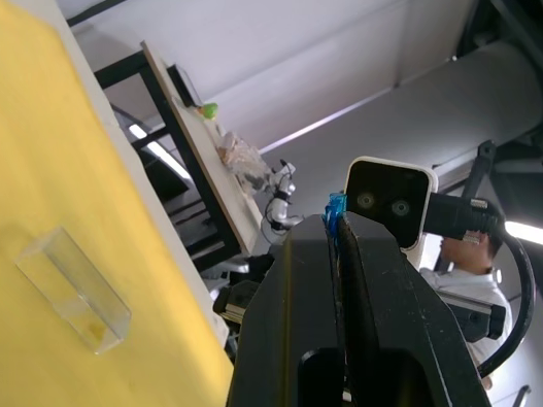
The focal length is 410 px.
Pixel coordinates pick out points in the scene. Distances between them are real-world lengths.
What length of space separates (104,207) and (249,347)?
0.414 m

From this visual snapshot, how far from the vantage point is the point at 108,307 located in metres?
0.294

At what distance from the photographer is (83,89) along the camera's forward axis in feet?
1.801

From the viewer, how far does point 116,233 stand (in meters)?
0.437

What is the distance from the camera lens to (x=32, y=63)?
429mm

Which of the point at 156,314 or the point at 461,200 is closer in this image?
the point at 461,200

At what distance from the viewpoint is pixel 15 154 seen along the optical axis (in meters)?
0.316

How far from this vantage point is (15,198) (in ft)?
0.949

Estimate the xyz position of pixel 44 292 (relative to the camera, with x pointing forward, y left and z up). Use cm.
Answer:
(26.6, 14.8, -5.7)

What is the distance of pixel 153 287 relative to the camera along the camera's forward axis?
0.464 meters

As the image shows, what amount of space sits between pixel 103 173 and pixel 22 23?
0.611 ft

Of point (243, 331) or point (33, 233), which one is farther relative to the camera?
point (33, 233)

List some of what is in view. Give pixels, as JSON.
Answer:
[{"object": "clear cover", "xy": [72, 289]}]

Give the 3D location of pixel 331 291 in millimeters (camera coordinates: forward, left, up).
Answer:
(66, -9, -14)

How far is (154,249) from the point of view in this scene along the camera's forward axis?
52.6 cm

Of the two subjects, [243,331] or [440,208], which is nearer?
[243,331]

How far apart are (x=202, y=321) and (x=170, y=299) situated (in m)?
0.092

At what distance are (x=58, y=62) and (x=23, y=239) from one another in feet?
1.050
